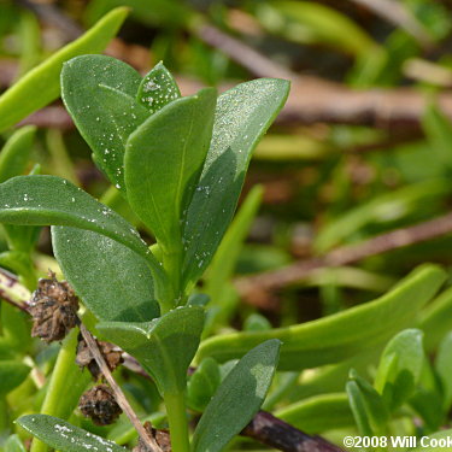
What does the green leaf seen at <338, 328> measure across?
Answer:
Measured across, the green leaf seen at <338, 328> comes to 0.6 cm.
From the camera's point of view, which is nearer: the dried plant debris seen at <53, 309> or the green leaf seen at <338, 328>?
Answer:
Of the dried plant debris seen at <53, 309> and the green leaf seen at <338, 328>, the shallower in depth is the dried plant debris.
